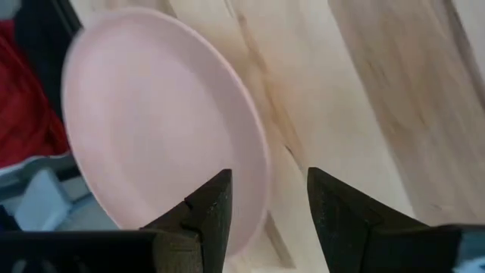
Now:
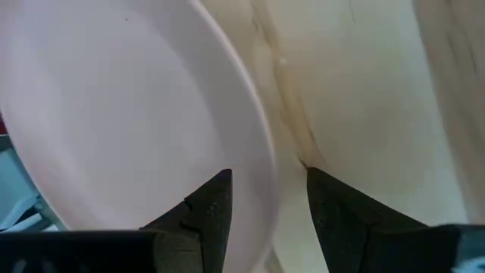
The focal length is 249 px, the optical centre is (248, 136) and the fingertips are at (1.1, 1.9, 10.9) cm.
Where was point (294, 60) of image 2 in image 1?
[277, 78]
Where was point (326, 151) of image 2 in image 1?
[305, 141]
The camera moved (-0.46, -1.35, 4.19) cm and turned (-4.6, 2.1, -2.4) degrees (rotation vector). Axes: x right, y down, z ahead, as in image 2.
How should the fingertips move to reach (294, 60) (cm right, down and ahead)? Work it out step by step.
In image 1: (277, 78)
Lens distortion: small
Without the rotation = (277, 78) rotated by (4.6, -2.1, 2.4) degrees = (271, 58)
Shift in x = 271 - 294 = -23 px
Pixels from centre = 271 - 248 = 23 px
Depth = (focal length × move right - pixels from centre × move ahead) / shift = (249 × (-0.46) - 23 × 4.19) / (-23) = (-114.54 - 96.37) / (-23) = -210.91 / (-23) = 9.2 cm
Right of the camera = (x - centre x) × depth / focal length = (294 - 248) × 9.2 / 249 = 1.7 cm
Down from the camera = (y - centre y) × depth / focal length = (60 - 136) × 9.2 / 249 = -2.8 cm
Offset = (right, down, depth) - fingertips = (1.7, -2.8, 9.2) - (1.1, 1.9, 10.9) = (0.6, -4.7, -1.7) cm
Between the fingers? no
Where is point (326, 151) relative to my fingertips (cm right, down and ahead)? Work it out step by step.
In image 1: (305, 141)
Lens distortion: small
Without the rotation = (305, 141) rotated by (4.6, -2.1, 2.4) degrees = (296, 123)
Shift in x = 296 - 326 = -30 px
Pixels from centre = 296 - 248 = 48 px
Depth = (focal length × move right - pixels from centre × move ahead) / shift = (249 × (-0.46) - 48 × 4.19) / (-30) = (-114.54 - 201.12) / (-30) = -315.66 / (-30) = 10.5 cm
Right of the camera = (x - centre x) × depth / focal length = (326 - 248) × 10.5 / 249 = 3.3 cm
Down from the camera = (y - centre y) × depth / focal length = (151 - 136) × 10.5 / 249 = 0.6 cm
Offset = (right, down, depth) - fingertips = (3.3, 0.6, 10.5) - (1.1, 1.9, 10.9) = (2.2, -1.3, -0.4) cm
Between the fingers? maybe
